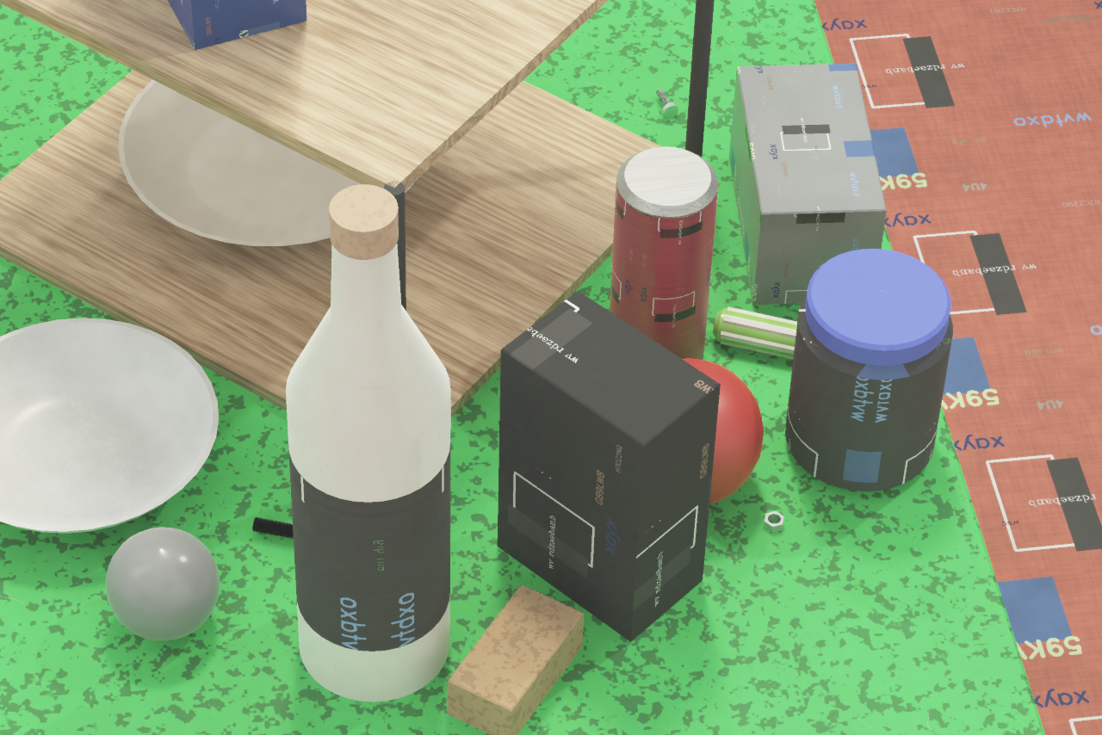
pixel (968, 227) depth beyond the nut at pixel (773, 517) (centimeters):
135
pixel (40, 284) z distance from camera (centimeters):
178
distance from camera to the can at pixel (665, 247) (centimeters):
165
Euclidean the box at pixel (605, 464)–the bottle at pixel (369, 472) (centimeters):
13
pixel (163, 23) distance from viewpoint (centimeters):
162
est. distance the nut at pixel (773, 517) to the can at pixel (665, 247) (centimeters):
15
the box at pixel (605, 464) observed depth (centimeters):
154
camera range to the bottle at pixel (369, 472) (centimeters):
146
